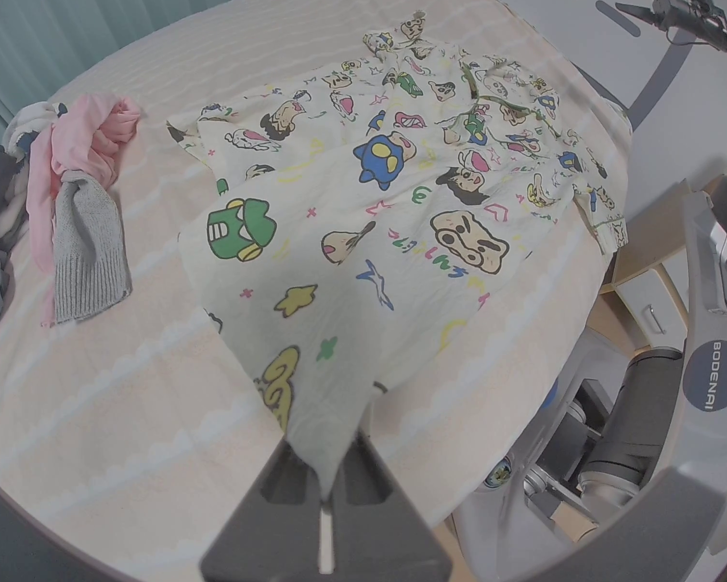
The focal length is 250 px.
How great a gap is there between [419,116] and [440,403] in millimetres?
295

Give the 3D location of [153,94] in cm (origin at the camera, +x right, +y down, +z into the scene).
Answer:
(-35.8, -35.0, 26.4)

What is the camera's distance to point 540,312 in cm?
20.5

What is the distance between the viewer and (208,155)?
0.673 ft

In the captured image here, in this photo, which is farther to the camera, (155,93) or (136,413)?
(155,93)

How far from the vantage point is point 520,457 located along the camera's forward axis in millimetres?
321

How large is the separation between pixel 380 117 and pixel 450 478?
1.130 feet

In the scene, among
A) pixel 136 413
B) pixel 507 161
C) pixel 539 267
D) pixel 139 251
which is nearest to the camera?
pixel 136 413

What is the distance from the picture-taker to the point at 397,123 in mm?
243

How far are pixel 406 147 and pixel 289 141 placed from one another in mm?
120

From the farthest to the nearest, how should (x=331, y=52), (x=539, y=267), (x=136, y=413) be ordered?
(x=331, y=52), (x=539, y=267), (x=136, y=413)

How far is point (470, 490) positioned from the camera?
159 millimetres

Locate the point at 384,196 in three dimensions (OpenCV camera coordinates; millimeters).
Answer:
(18, -73, 186)

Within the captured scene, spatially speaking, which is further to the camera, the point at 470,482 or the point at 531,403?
the point at 531,403

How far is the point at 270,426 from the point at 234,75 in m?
0.480

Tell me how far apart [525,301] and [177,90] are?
56.7 cm

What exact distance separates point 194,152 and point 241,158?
69mm

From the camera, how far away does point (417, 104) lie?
264 mm

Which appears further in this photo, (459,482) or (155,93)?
(155,93)

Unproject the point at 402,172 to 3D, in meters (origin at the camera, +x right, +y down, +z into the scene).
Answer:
(0.034, -0.097, 0.195)

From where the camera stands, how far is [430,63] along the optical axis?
0.315m

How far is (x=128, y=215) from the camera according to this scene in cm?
18.3

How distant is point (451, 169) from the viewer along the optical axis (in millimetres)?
211
